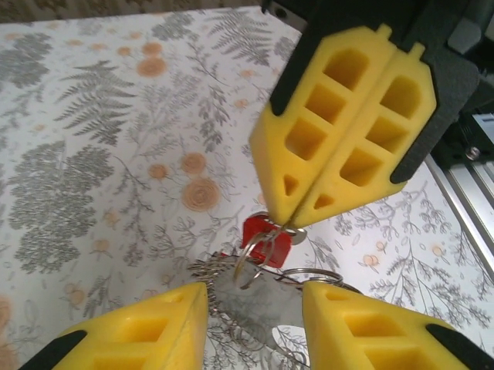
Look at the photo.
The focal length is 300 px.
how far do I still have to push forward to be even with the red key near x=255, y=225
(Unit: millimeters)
Approximately 38 millimeters.
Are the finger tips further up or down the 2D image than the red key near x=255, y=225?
Down.
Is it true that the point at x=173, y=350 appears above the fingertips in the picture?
No.
